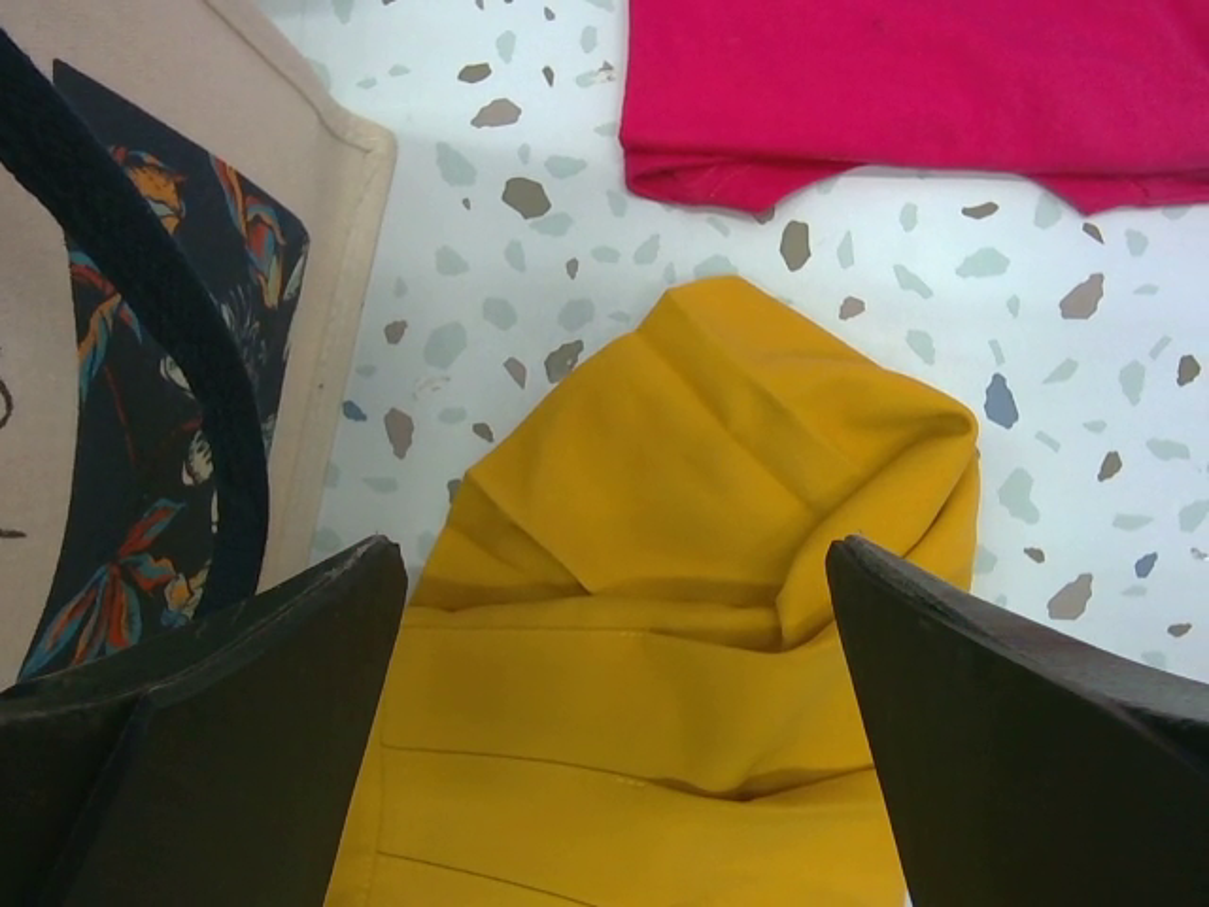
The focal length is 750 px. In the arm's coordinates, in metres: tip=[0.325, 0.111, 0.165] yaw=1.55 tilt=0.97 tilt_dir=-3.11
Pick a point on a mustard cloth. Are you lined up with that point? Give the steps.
Mustard cloth: at (618, 718)
Going straight down, the gripper lands at: (641, 545)
Gap right in the picture ≈ -0.007 m
Gap up in the picture ≈ -0.058 m
Picture right, in the arm's axes = (cos(yaw), sin(yaw)) = (cos(1.55), sin(1.55)) = (0.021, 1.000)
Picture up, in the arm's axes = (-sin(yaw), cos(yaw)) = (-1.000, 0.021)
Move = gap right × picture right + gap up × picture up = -0.007 × (0.021, 1.000) + (-0.058) × (-1.000, 0.021) = (0.058, -0.008) m
New position = tip + move = (0.325, 0.111) + (0.058, -0.008) = (0.383, 0.103) m
Distance to move = √(0.058² + (-0.008)²) = 0.059 m
Lined up (within 0.02 m)? 0.059 ≥ 0.02, so no
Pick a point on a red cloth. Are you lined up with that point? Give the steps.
Red cloth: at (758, 99)
Going straight down, the gripper lands at: (641, 545)
Gap right in the picture ≈ 0.045 m
Gap up in the picture ≈ 0.174 m
Picture right, in the arm's axes = (cos(yaw), sin(yaw)) = (cos(1.55), sin(1.55)) = (0.021, 1.000)
Picture up, in the arm's axes = (-sin(yaw), cos(yaw)) = (-1.000, 0.021)
Move = gap right × picture right + gap up × picture up = 0.045 × (0.021, 1.000) + 0.174 × (-1.000, 0.021) = (-0.173, 0.049) m
New position = tip + move = (0.325, 0.111) + (-0.173, 0.049) = (0.152, 0.160) m
Distance to move = √((-0.173)² + 0.049²) = 0.180 m
Lined up (within 0.02 m)? 0.180 ≥ 0.02, so no
